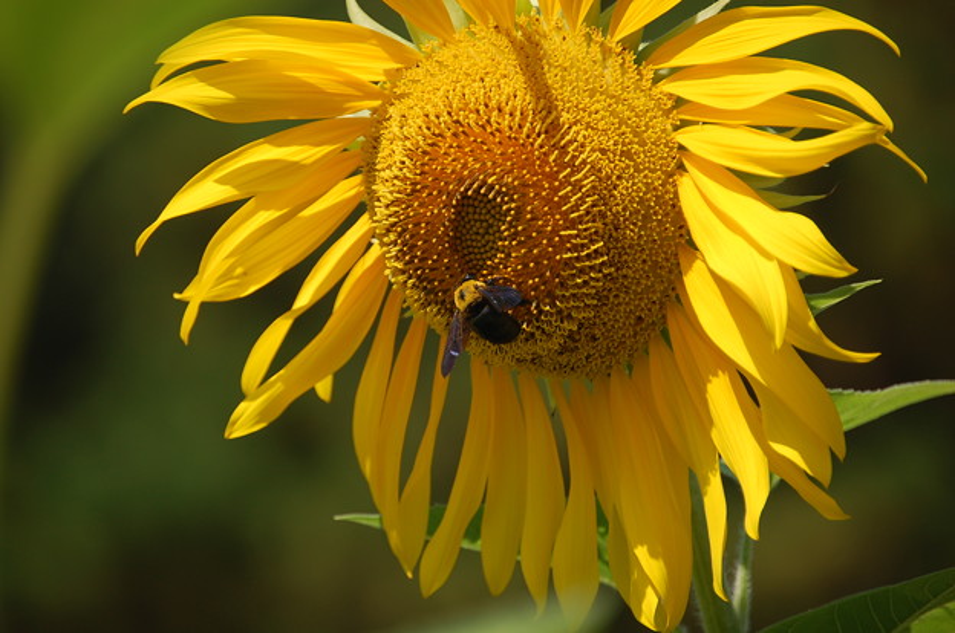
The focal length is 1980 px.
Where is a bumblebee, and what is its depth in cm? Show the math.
Position in the image: (481, 317)
Endpoints: (441, 373), (508, 286)
Span in pixels = sqrt((508 - 441)^2 + (373 - 286)^2) = 110 px
True span ≈ 2.8 cm
Distance from the camera = focal length * true span / span in pixels = 1980 * 2.8 / 110 = 50.4 cm
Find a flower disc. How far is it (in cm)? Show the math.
Position in the image: (531, 190)
Endpoints: (446, 43), (626, 361)
Span in pixels = sqrt((626 - 446)^2 + (361 - 43)^2) = 365 px
True span ≈ 9.4 cm
Distance from the camera = focal length * true span / span in pixels = 1980 * 9.4 / 365 = 51.0 cm
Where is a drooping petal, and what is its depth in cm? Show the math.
Position in the image: (290, 46)
Endpoints: (170, 46), (418, 52)
Span in pixels = sqrt((418 - 170)^2 + (52 - 46)^2) = 248 px
True span ≈ 6.5 cm
Distance from the camera = focal length * true span / span in pixels = 1980 * 6.5 / 248 = 51.9 cm
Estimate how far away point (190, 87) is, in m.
0.517
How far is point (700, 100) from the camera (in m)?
0.491
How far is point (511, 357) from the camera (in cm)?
52.4
